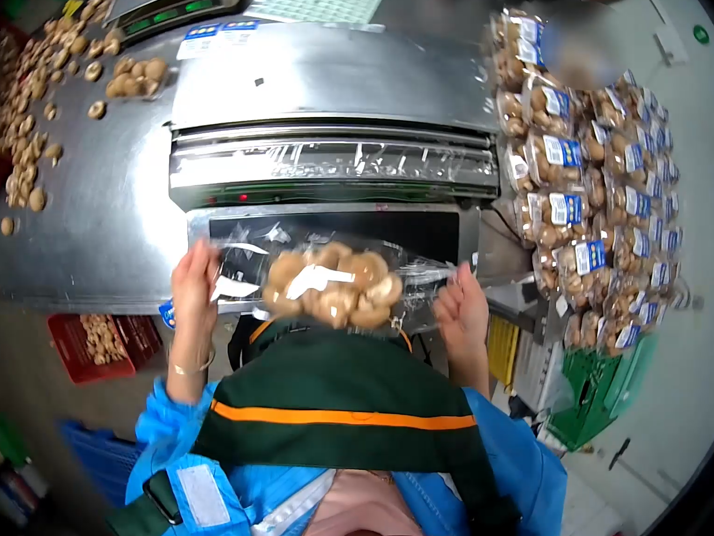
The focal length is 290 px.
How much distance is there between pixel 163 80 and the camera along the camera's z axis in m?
0.40

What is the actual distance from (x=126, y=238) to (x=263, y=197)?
0.37 m

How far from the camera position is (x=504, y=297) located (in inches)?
42.39

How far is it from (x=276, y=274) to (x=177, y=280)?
0.411 ft

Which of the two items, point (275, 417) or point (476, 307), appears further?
point (476, 307)

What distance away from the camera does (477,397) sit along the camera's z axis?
25.9 cm

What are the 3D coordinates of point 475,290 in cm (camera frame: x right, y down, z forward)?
(15.7, 3.1, 35.6)

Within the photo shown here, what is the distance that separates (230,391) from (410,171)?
1.104 feet

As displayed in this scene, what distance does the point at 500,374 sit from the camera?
4.801 feet

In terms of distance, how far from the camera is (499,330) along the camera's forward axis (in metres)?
1.51

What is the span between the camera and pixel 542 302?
66.6 centimetres

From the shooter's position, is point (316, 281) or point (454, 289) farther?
point (454, 289)

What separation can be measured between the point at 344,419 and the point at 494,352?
1.64 meters

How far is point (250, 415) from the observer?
0.19 metres

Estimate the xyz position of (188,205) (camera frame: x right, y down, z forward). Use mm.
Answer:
(-245, -90, 359)

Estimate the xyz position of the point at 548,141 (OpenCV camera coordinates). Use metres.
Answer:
(0.432, -0.275, 0.487)

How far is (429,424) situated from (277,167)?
1.080ft

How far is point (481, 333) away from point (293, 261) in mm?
250

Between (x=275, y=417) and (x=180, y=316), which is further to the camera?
(x=180, y=316)

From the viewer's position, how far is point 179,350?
0.947 feet

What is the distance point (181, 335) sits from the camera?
288 mm
